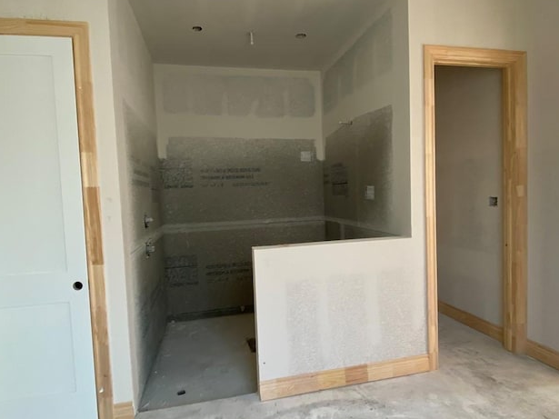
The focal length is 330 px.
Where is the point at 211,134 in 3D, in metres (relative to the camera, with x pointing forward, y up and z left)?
(3.86, 0.88, 0.81)

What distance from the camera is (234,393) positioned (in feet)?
7.74

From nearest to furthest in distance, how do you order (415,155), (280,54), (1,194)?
(1,194), (415,155), (280,54)

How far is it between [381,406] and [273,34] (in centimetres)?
316

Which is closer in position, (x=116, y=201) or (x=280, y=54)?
(x=116, y=201)

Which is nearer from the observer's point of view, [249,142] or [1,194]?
[1,194]

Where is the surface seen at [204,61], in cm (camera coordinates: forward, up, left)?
(367, 167, 85)

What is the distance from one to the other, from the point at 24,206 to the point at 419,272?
105 inches

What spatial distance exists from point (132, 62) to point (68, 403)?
242 cm

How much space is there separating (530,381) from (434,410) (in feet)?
2.84

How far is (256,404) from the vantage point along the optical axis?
2200mm

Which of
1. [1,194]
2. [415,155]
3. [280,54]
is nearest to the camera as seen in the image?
[1,194]

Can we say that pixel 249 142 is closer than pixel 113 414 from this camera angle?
No

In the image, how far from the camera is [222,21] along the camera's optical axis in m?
2.77

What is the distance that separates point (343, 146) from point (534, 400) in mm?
2594

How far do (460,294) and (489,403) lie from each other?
1.47 m

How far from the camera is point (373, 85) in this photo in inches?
112

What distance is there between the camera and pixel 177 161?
12.5 feet

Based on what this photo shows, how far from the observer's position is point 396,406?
83.1 inches

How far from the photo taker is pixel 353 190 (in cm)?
337

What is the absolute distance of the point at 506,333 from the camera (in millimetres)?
2808

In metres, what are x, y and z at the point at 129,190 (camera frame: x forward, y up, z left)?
(2.26, 0.13, 1.04)

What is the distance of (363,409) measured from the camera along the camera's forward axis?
2.10 m
